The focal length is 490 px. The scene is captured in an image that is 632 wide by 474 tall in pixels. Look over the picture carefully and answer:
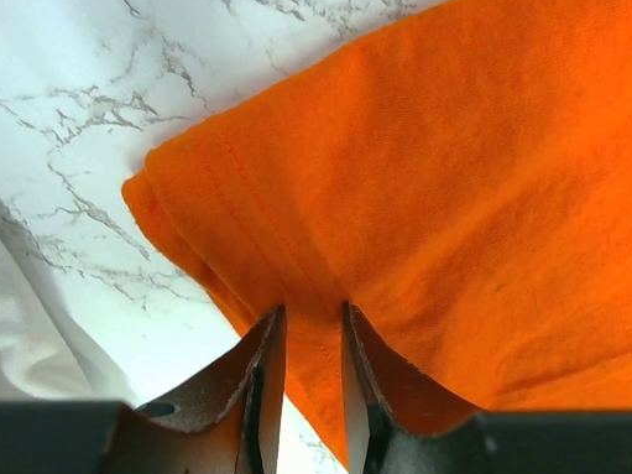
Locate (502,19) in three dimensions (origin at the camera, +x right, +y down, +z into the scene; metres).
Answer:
(0.043, -0.050, 0.113)

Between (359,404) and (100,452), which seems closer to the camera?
(100,452)

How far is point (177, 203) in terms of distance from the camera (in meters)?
0.13

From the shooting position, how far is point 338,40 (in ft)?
0.39

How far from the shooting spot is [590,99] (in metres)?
0.12

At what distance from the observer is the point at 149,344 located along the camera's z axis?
0.17 m

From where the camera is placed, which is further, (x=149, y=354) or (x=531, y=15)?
(x=149, y=354)

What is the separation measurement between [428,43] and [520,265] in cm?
7.0

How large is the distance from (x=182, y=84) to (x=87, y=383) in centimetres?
10.8

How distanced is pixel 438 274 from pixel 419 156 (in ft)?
0.13

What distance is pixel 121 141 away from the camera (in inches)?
5.15

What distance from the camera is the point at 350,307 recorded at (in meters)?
0.14

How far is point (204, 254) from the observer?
0.457ft

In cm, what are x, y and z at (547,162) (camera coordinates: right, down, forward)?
(6.2, -2.0, 13.0)

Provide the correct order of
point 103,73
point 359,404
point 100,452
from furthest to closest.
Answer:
point 103,73
point 359,404
point 100,452

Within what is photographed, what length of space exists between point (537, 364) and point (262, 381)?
4.35 inches

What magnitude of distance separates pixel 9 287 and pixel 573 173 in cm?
16.1

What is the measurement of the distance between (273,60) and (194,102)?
2.3 cm

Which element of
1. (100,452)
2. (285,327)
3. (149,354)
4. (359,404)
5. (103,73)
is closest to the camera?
(100,452)

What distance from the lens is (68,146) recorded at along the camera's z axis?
0.13m

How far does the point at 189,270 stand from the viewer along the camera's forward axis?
5.62 inches

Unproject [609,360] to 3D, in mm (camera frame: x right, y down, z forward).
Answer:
(100, 42, 162)

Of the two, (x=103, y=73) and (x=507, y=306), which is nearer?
(x=103, y=73)
